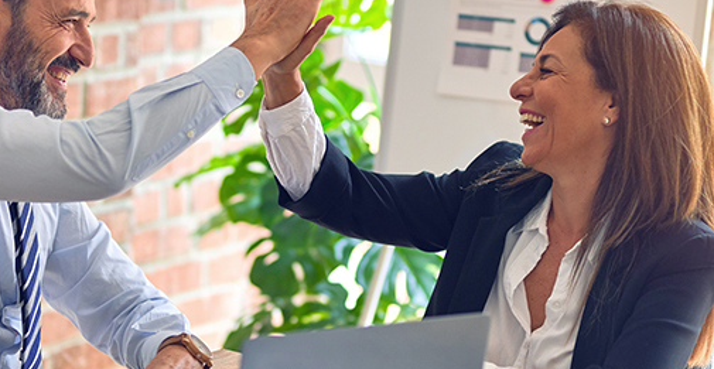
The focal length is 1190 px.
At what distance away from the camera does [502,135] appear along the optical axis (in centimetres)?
252

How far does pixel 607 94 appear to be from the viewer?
5.96 ft

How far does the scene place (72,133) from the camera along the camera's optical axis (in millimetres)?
1462

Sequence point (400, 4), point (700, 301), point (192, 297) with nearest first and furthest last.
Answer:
1. point (700, 301)
2. point (400, 4)
3. point (192, 297)

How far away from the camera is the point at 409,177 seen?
205 centimetres

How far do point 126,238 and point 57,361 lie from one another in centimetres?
33

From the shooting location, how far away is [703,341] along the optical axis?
176 cm

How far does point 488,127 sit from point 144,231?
88 centimetres

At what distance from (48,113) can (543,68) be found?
768mm

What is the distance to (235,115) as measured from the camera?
3084 mm

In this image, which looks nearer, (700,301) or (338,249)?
(700,301)

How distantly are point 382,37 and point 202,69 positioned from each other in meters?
1.86

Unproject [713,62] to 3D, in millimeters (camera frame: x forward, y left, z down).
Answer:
(2665, -781, -267)

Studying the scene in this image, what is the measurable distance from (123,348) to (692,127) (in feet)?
2.98

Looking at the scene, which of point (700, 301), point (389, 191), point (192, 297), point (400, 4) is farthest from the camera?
point (192, 297)

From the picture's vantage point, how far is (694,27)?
234 centimetres

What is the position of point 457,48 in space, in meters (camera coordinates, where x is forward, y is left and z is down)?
(2.55, -0.21, -0.29)

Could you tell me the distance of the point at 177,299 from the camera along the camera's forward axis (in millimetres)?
3040

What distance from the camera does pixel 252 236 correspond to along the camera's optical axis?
333 cm

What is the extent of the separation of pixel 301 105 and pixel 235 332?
1155 mm

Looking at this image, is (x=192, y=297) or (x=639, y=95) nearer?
(x=639, y=95)

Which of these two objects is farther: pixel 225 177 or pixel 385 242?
pixel 225 177

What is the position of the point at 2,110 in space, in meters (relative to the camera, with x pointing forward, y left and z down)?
(1.49, 0.45, -0.09)
